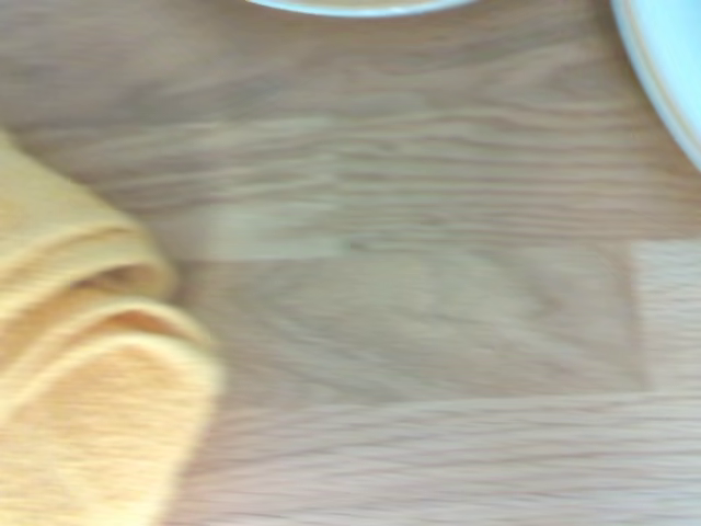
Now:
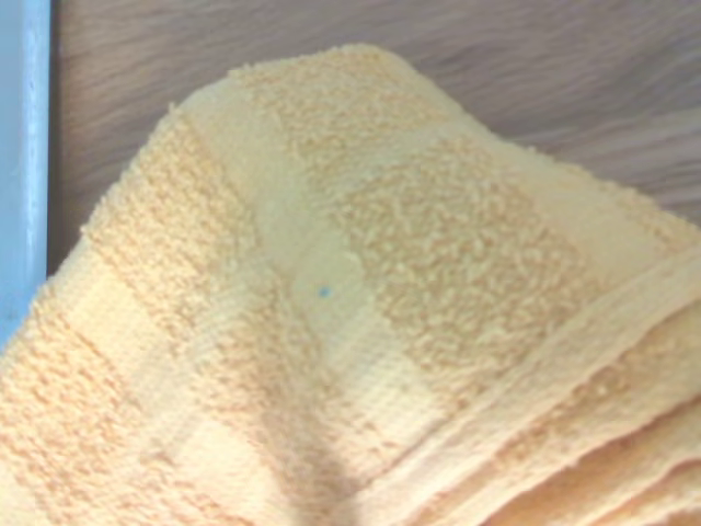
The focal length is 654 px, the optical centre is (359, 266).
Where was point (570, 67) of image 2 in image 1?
[109, 89]
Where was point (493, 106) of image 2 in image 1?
[58, 109]
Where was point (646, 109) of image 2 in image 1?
[153, 122]
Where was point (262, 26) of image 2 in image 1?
out of view
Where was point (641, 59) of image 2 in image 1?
[152, 90]
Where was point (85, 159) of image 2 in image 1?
out of view
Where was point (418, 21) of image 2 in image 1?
[12, 44]
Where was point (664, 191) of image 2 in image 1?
[159, 175]
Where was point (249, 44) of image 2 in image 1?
out of view
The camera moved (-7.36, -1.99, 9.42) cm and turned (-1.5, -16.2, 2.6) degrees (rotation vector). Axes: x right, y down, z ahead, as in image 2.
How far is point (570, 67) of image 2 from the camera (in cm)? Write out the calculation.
Same point in image 1: (109, 89)
Lens distortion: small
Corrected for the turn = (109, 89) rotated by (1.5, 16.2, -2.6) degrees = (296, 89)
Disparity in x = 296 − 570 = -274 px
Pixels from centre = 296 − 359 = -63 px
Depth = (focal length × move right − pixels from centre × move ahead) ÷ disparity = (654 × (-7.36) − (-63) × 9.42) ÷ (-274) = (-4813.44 − (-593.46)) ÷ (-274) = -4219.98 ÷ (-274) = 15.4 cm
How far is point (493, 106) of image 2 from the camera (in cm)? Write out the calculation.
Same point in image 1: (58, 109)
Lens distortion: small
Corrected for the turn = (58, 109) rotated by (1.5, 16.2, -2.6) degrees = (253, 113)
Disparity in x = 253 − 493 = -240 px
Pixels from centre = 253 − 359 = -106 px
Depth = (focal length × move right − pixels from centre × move ahead) ÷ disparity = (654 × (-7.36) − (-106) × 9.42) ÷ (-240) = (-4813.44 − (-998.52)) ÷ (-240) = -3814.92 ÷ (-240) = 15.9 cm
